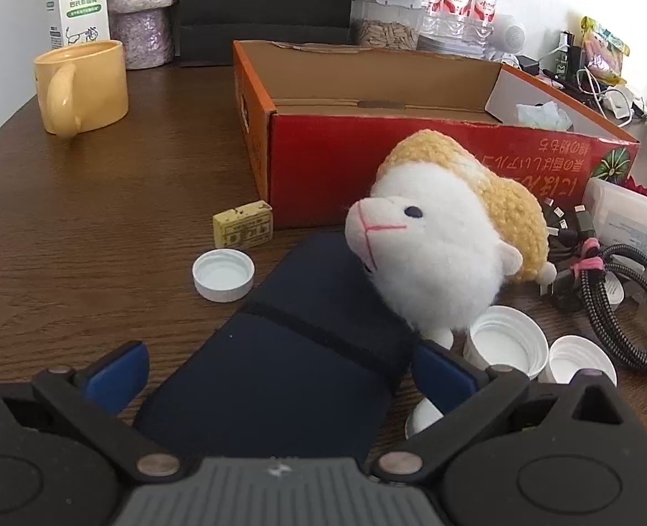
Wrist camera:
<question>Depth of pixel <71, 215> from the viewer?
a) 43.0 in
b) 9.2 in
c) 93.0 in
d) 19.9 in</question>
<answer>b)</answer>
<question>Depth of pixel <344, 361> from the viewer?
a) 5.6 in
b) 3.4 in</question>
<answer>a)</answer>
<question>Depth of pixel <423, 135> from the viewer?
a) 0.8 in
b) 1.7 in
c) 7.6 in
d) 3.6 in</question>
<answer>c)</answer>
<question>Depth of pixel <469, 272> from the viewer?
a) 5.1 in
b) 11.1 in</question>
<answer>a)</answer>
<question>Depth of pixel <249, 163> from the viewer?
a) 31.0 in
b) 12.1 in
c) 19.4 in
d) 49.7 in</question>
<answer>b)</answer>
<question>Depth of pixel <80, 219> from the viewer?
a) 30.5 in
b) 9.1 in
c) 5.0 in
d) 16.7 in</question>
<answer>b)</answer>
